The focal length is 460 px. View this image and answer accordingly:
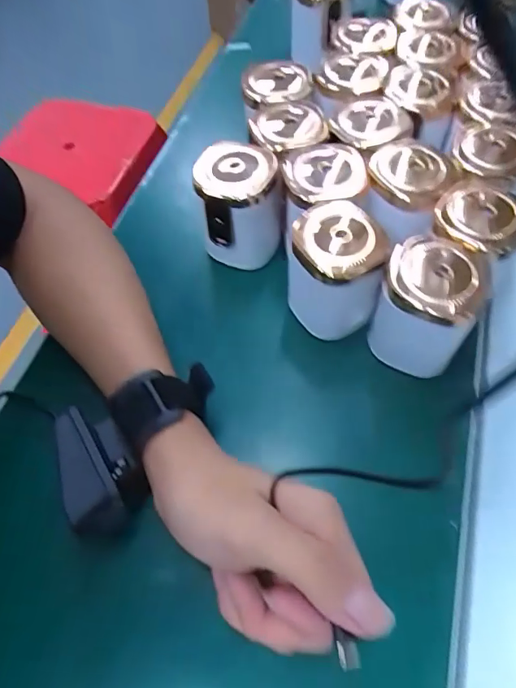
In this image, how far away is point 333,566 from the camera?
0.19m

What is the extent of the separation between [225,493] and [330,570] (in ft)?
0.18

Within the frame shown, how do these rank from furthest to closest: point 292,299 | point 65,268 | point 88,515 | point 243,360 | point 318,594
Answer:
point 243,360 → point 292,299 → point 65,268 → point 88,515 → point 318,594

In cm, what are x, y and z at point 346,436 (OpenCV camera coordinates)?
(6.8, 7.0, 35.5)

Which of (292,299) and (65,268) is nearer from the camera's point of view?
(65,268)

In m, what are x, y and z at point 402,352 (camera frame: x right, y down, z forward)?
(0.097, 0.006, 0.310)

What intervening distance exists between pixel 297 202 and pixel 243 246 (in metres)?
0.06

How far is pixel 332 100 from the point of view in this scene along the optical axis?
36.4 cm

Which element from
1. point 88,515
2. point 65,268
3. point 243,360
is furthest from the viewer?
point 243,360

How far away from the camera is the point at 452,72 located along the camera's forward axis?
38.4 centimetres

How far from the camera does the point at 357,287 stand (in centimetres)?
30.3

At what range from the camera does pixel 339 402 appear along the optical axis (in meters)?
0.35

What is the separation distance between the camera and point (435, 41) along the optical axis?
39.8 cm

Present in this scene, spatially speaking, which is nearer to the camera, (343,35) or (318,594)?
(318,594)

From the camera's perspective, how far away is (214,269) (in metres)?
0.37

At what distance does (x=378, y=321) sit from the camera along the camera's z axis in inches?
12.20

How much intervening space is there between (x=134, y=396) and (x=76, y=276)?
9.2 centimetres

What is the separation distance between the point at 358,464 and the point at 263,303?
0.472 feet

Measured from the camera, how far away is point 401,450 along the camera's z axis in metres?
0.34

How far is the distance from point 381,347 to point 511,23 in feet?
1.29

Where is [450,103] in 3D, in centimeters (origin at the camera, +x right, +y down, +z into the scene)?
(14.7, -18.4, 35.0)

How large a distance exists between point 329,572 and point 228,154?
26.9 centimetres

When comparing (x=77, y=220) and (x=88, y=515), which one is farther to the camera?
(x=77, y=220)
